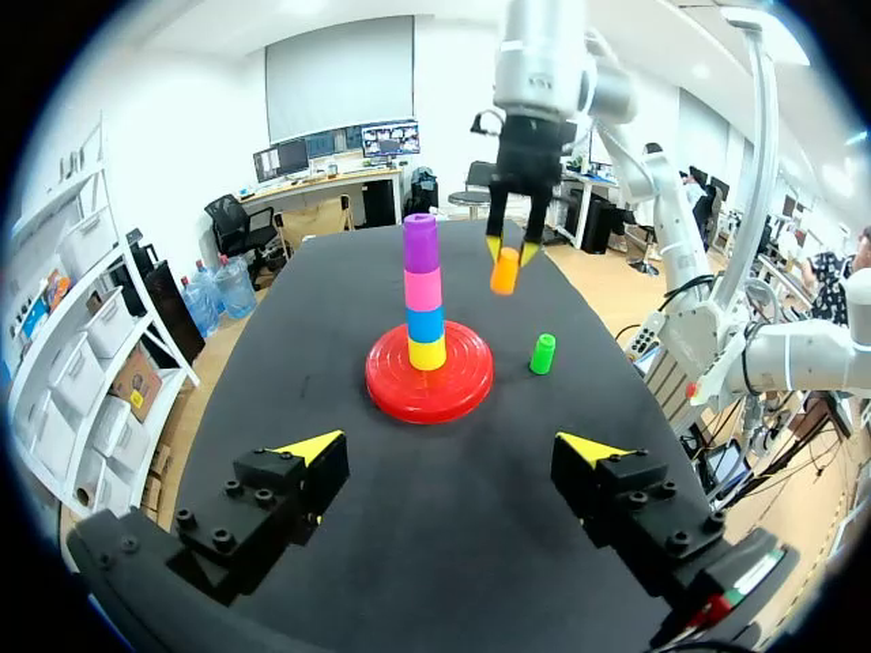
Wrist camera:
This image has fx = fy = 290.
nearer item, the green cylinder seen at <546, 346> vs the purple cylinder seen at <418, 227> = purple cylinder
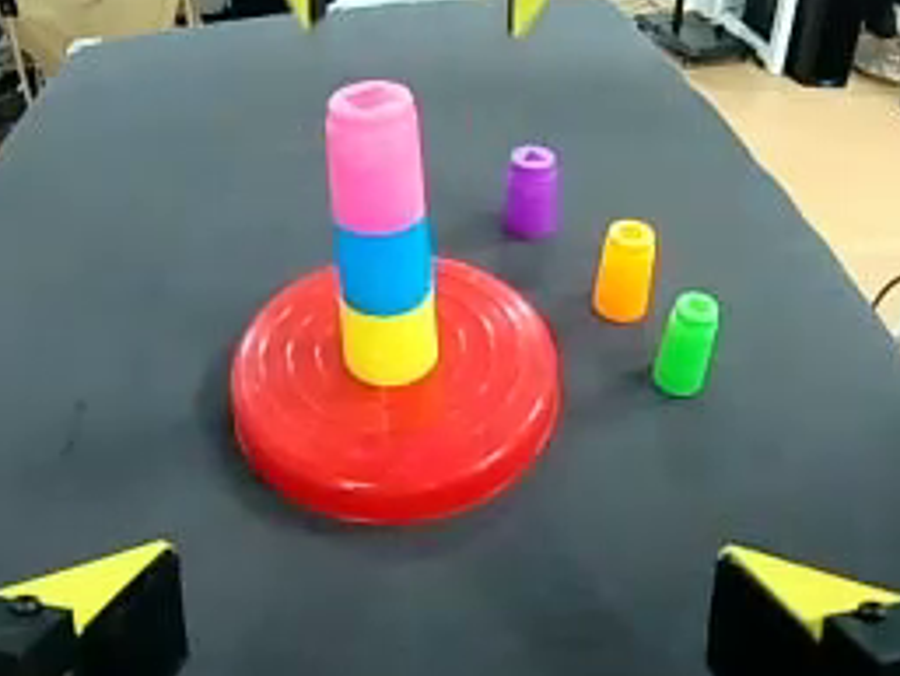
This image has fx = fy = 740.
nearer item, the pink cylinder seen at <376, 166> vs the green cylinder seen at <695, 323> = pink cylinder
